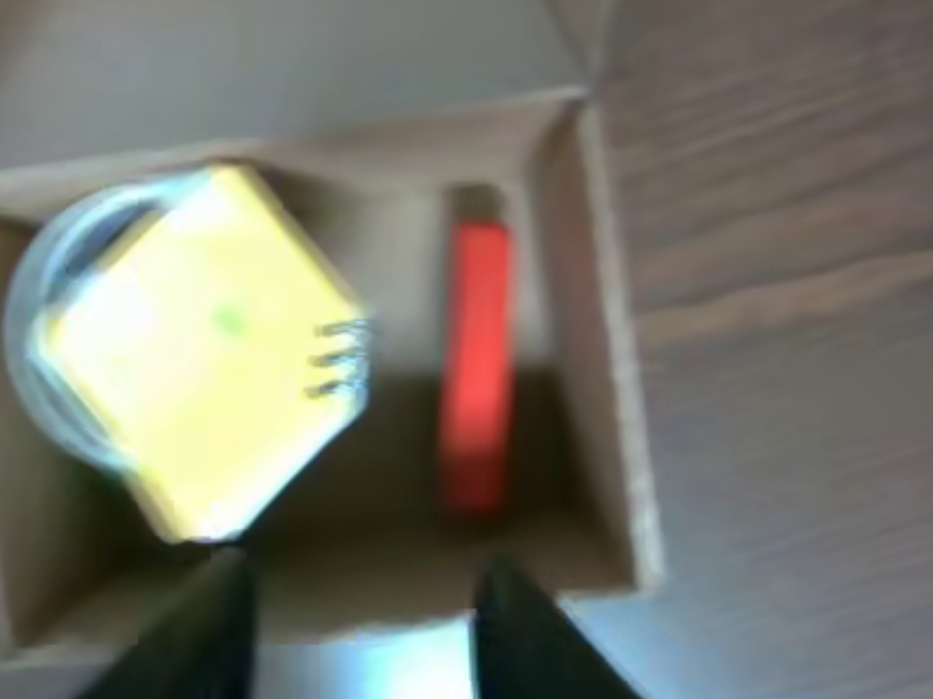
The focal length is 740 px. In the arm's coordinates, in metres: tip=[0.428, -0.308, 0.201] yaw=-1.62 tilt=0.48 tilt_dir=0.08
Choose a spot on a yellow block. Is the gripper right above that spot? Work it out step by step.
Yellow block: pixel (209, 340)
Going straight down, the gripper lands at: (389, 419)
Gap right in the image ≈ -0.050 m
Gap up in the image ≈ 0.032 m
Image right, in the arm's axes = (cos(yaw), sin(yaw)) = (cos(-1.62), sin(-1.62)) = (-0.049, -0.999)
Image up, in the arm's axes = (-sin(yaw), cos(yaw)) = (0.999, -0.049)
Move = gap right × image right + gap up × image up = -0.050 × (-0.049, -0.999) + 0.032 × (0.999, -0.049) = (0.034, 0.048) m
New position = tip + move = (0.428, -0.308) + (0.034, 0.048) = (0.462, -0.260) m
Distance to move = √(0.034² + 0.048²) = 0.059 m
Lined up (within 0.02 m)? 0.059 ≥ 0.02, so no
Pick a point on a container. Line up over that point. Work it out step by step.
Container: pixel (605, 351)
Going straight down, the gripper lands at: (389, 419)
Gap right in the image ≈ 0.065 m
Gap up in the image ≈ 0.029 m
Image right, in the arm's axes = (cos(yaw), sin(yaw)) = (cos(-1.62), sin(-1.62)) = (-0.049, -0.999)
Image up, in the arm's axes = (-sin(yaw), cos(yaw)) = (0.999, -0.049)
Move = gap right × image right + gap up × image up = 0.065 × (-0.049, -0.999) + 0.029 × (0.999, -0.049) = (0.026, -0.066) m
New position = tip + move = (0.428, -0.308) + (0.026, -0.066) = (0.454, -0.374) m
Distance to move = √(0.026² + (-0.066)²) = 0.071 m
Lined up before moving (within 0.02 m)? 0.071 ≥ 0.02, so no
